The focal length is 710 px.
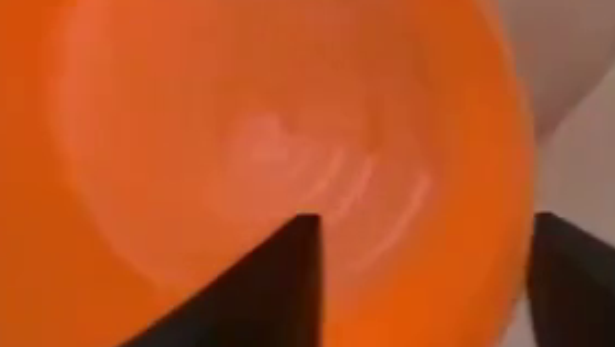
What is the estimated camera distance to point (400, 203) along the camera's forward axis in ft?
0.472

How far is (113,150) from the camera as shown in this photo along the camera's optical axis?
0.154 meters

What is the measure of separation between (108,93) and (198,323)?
0.088 metres

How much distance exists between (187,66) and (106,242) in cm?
4.2

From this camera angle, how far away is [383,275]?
14.4cm

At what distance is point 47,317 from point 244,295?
7.8cm

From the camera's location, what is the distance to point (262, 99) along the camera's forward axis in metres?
0.146

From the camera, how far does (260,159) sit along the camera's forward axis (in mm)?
154

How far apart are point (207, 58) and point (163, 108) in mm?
15

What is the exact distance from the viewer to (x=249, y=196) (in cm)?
15.7

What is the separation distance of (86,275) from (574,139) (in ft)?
0.339

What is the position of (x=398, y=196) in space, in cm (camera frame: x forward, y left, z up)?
(14.4, -1.9, -0.5)

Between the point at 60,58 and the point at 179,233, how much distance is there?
4.4 cm

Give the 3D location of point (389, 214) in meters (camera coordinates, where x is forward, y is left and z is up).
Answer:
(0.145, -0.017, -0.008)

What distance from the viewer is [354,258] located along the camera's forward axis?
150 millimetres

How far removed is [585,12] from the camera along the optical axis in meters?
0.133

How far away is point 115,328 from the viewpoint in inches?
5.87

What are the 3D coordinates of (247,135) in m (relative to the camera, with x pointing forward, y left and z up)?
(0.151, 0.012, 0.008)

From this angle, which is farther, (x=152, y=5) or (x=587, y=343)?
(x=152, y=5)
